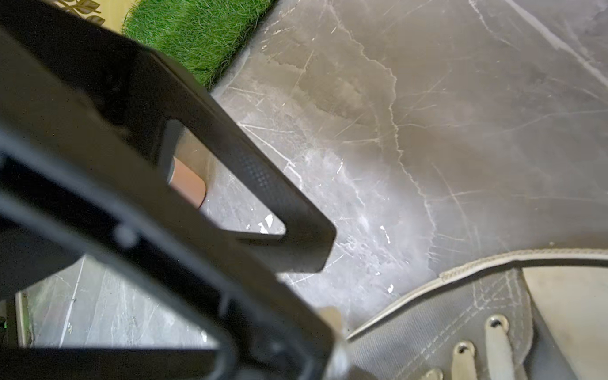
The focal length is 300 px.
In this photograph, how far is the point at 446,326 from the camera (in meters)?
0.13

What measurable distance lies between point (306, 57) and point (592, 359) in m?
0.28

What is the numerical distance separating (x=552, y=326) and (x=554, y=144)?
0.10 meters

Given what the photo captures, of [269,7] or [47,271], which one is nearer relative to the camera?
[47,271]

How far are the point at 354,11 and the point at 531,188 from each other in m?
0.22

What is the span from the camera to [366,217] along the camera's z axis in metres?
0.20

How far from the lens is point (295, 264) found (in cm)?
9.8

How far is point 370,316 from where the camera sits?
179mm

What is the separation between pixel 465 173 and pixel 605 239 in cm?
6.8

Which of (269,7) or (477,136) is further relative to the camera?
(269,7)

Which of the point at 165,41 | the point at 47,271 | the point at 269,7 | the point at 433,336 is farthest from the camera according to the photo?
the point at 165,41

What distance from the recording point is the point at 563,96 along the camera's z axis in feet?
0.55

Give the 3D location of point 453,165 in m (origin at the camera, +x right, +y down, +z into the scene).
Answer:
(0.094, -0.014, 0.186)

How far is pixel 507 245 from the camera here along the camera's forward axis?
15.7 centimetres

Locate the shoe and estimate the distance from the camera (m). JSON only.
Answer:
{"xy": [471, 331], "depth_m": 0.120}

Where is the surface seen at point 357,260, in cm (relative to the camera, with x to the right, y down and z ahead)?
(3.6, 4.2, 19.5)

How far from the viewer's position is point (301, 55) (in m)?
0.30

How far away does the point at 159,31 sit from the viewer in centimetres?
46.1
